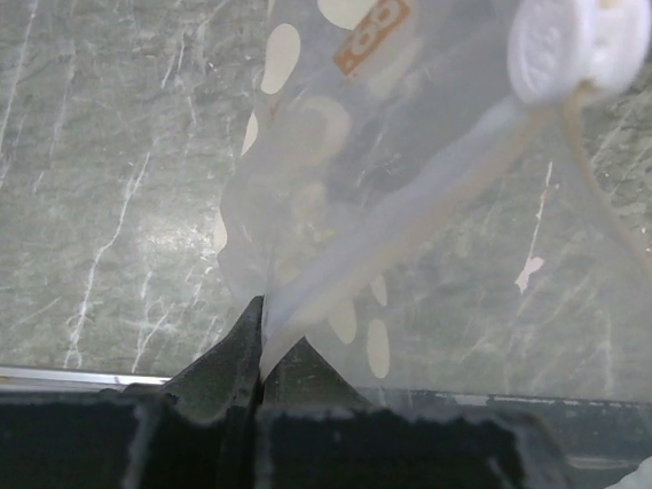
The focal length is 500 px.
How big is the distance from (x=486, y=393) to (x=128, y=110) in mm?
386

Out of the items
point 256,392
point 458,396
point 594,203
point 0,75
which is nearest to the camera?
point 256,392

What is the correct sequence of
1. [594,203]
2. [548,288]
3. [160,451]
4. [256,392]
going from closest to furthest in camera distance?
1. [160,451]
2. [256,392]
3. [594,203]
4. [548,288]

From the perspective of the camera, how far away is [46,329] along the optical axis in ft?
1.378

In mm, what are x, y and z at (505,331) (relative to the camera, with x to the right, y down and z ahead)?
(153, 75, 432)

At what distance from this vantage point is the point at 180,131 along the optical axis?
36.2 cm

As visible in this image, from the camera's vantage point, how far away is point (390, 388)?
0.452 metres

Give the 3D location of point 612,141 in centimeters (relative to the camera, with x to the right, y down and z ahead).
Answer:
(21.0, -7.6, 37.6)

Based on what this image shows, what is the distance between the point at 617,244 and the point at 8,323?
0.518 metres

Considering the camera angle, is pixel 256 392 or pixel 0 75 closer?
pixel 256 392

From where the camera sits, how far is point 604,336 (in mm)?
438

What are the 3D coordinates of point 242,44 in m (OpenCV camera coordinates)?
(-0.059, -0.140, 0.342)

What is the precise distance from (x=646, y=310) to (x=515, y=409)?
5.53 inches

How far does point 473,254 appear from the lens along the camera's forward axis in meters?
0.406

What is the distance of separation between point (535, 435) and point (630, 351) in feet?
1.604

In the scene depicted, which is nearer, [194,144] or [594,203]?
[194,144]

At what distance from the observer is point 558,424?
1.546ft

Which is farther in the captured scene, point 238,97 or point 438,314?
point 438,314

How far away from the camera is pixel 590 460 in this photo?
1.604ft

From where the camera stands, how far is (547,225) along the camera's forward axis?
40.0 cm

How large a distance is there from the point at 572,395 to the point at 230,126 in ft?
1.251

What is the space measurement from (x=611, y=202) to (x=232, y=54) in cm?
30.7

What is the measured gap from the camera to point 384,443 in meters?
0.033
